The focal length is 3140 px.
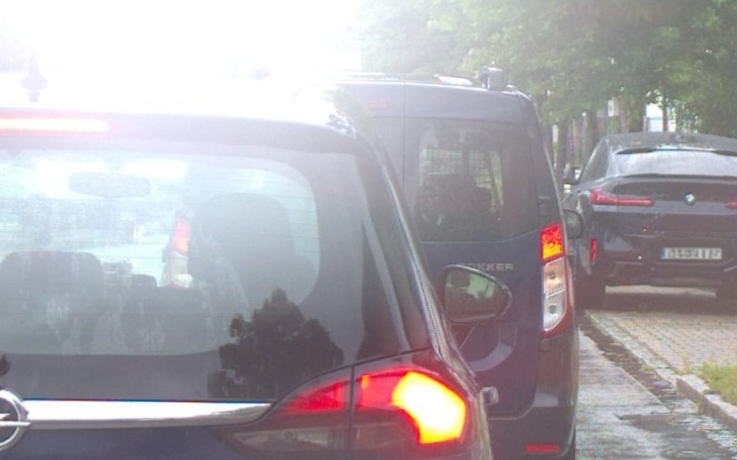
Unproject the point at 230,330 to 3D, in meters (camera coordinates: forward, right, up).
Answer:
(5.56, -0.25, -0.18)

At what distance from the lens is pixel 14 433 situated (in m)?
5.18

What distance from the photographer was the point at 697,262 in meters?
27.8

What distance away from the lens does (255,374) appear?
5.36 metres

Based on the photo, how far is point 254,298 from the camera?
5289 millimetres

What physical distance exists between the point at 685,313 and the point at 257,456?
888 inches

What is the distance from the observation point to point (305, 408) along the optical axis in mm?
5284

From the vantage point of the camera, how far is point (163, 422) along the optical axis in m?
5.31

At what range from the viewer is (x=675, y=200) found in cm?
2772

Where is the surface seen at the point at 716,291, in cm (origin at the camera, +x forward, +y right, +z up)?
(2779, 309, -54)

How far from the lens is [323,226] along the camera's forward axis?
5.44 metres

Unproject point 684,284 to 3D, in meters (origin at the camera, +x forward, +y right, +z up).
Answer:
(27.95, 2.82, -0.48)

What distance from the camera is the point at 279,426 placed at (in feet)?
17.6
